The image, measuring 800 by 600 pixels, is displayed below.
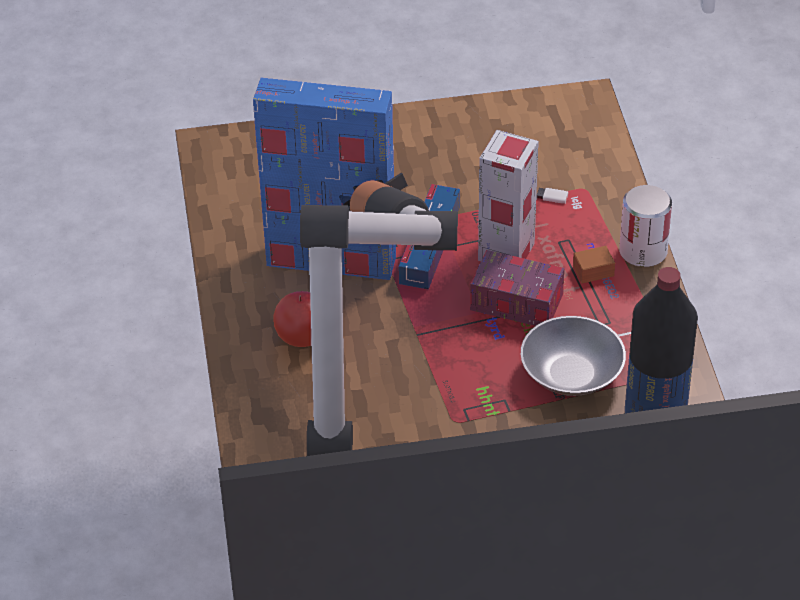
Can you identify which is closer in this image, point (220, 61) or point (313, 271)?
point (313, 271)

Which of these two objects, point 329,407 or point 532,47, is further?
point 532,47

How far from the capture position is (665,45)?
4.926 m

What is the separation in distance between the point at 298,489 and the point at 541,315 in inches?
30.42

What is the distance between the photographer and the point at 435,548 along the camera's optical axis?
2719mm

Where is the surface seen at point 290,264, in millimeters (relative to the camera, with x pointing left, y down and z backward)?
(168, -54, -3373)

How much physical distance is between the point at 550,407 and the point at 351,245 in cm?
40.3

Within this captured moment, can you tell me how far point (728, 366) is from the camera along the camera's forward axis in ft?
13.907

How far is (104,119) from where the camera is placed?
4.780 metres

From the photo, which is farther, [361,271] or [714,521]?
[361,271]

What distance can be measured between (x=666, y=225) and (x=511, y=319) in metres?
0.276

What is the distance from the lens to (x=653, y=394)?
3.026 meters

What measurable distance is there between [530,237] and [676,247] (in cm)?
115.5

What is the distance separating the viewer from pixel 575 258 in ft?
10.985

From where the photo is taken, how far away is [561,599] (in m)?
2.837

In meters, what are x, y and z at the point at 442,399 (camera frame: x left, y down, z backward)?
(-0.062, 0.144, -3.188)

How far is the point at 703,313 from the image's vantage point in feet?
14.237
